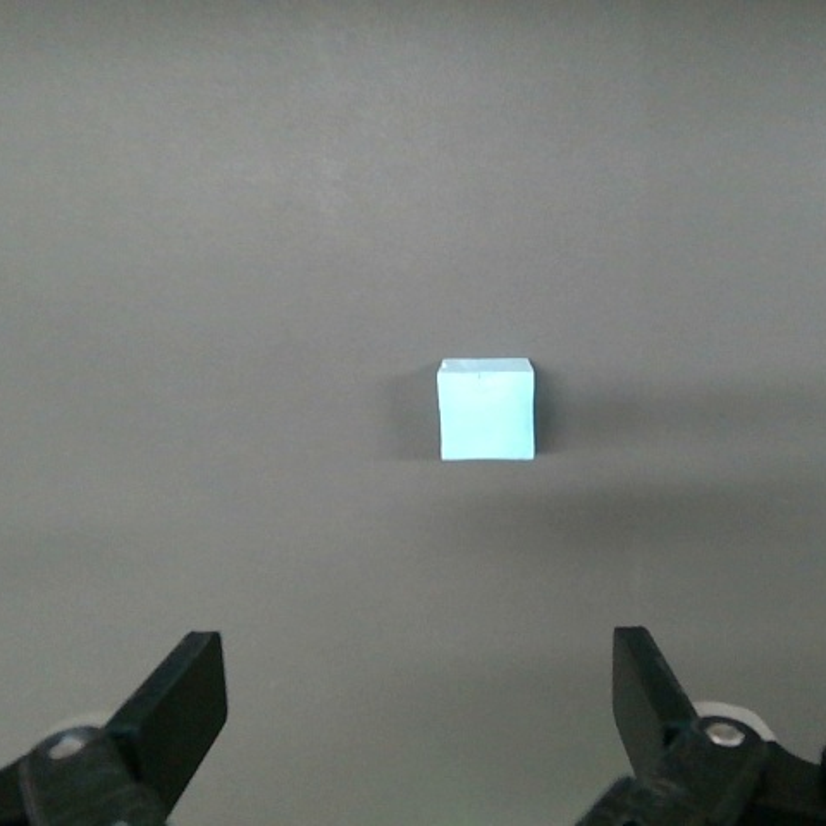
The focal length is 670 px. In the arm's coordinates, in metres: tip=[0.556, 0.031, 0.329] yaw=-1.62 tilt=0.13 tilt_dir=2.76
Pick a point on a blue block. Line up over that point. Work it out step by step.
Blue block: at (487, 408)
Spot straight below the gripper: (465, 427)
Offset right in the image ~ 0.014 m
Offset up in the image ~ 0.013 m
Image right, in the arm's axes = (cos(yaw), sin(yaw)) = (cos(-1.62), sin(-1.62)) = (-0.049, -0.999)
Image up, in the arm's axes = (-sin(yaw), cos(yaw)) = (0.999, -0.049)
Move = offset right * image right + offset up * image up = 0.014 * (-0.049, -0.999) + 0.013 * (0.999, -0.049) = (0.012, -0.015) m
Target = tip + move = (0.556, 0.031) + (0.012, -0.015) = (0.568, 0.016) m
Length of the move = sqrt(0.012**2 + (-0.015)**2) = 0.019 m
Lined up before the move (within 0.02 m)? 0.019 < 0.02, so yes
